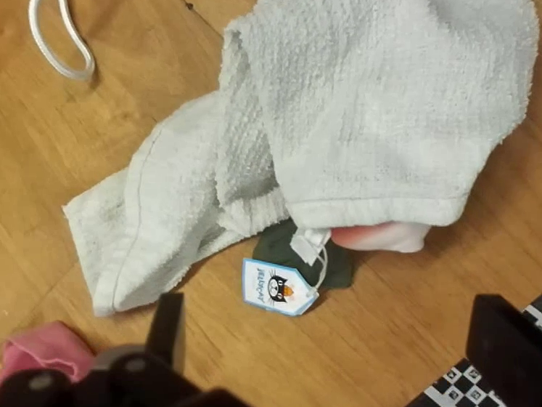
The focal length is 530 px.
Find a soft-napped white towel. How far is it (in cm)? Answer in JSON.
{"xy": [353, 121], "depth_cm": 26.2}
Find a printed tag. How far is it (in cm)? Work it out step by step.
Location: (276, 288)
Edges: (242, 280), (316, 297)
Apparent size = √((316 - 242)² + (297 - 280)²) = 76 px
Actual size ≈ 5.1 cm
Distance from the camera = focal length × actual size / apparent size = 530 × 5.1 / 76 = 35.6 cm
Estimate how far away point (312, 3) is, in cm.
25.8
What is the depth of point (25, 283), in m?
0.43
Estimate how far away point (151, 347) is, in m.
0.12
